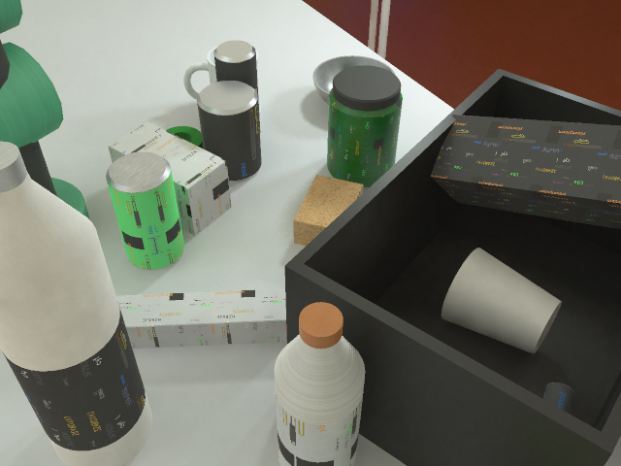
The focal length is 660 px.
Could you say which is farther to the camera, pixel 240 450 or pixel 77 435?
pixel 240 450

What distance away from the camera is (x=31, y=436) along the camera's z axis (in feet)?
1.970

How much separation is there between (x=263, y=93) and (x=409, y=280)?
0.423 m

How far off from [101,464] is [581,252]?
56.0 centimetres

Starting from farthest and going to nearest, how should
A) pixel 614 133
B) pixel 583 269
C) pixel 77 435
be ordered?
1. pixel 583 269
2. pixel 614 133
3. pixel 77 435

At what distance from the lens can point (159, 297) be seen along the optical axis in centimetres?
67.3

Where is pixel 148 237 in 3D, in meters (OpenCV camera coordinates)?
(-0.173, 0.005, 0.708)

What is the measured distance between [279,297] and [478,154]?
242 mm

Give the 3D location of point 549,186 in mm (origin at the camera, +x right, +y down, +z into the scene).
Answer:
(211, -41, 583)

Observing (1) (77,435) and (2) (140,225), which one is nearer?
(1) (77,435)

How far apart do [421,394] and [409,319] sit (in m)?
0.195

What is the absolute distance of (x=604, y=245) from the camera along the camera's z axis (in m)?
0.772

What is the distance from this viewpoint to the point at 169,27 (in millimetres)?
1161

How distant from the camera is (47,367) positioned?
46.5 cm

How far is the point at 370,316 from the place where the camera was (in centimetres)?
48.9

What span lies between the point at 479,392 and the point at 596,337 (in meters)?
0.284

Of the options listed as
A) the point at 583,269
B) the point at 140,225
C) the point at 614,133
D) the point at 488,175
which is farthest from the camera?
the point at 583,269

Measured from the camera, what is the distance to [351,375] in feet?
1.546

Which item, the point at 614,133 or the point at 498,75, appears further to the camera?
the point at 498,75

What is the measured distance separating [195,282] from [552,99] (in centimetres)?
43.5

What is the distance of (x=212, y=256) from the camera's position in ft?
2.505

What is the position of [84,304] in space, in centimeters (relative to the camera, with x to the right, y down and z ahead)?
(-15.2, 4.8, 44.6)

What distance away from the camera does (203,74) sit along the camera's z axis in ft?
3.447
